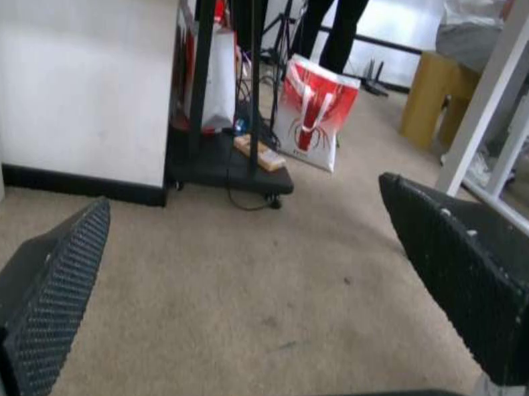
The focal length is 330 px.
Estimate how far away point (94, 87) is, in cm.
81.6
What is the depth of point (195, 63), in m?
0.937
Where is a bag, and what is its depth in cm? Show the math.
Position in the image: (319, 97)
Edges: (278, 102), (343, 122)
Size in pixels = sqrt((343 - 278)^2 + (122 - 102)^2) = 68 px
True size: about 26.7 cm
Distance = focal length * true size / size in pixels = 330 * 26.7 / 68 = 129.6 cm
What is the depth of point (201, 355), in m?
0.614
